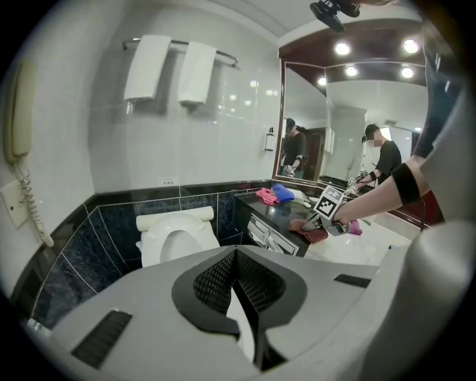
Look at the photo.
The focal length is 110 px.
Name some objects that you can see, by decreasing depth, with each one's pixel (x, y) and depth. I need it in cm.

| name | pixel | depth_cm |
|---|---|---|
| pink cloth | [265, 193] | 75.2 |
| wall soap dispenser | [271, 141] | 70.7 |
| blue cloth | [282, 193] | 68.9 |
| white toilet | [166, 237] | 36.5 |

